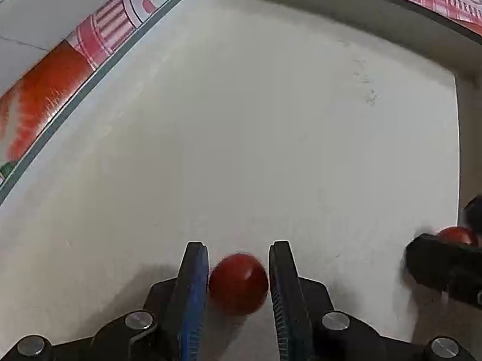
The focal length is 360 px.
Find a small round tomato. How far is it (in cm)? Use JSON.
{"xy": [238, 284], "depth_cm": 11.9}
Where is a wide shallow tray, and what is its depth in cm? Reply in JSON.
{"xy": [475, 66], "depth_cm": 22.2}
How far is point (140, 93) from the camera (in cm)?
18.9
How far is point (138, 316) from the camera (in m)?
0.080
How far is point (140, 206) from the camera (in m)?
0.154
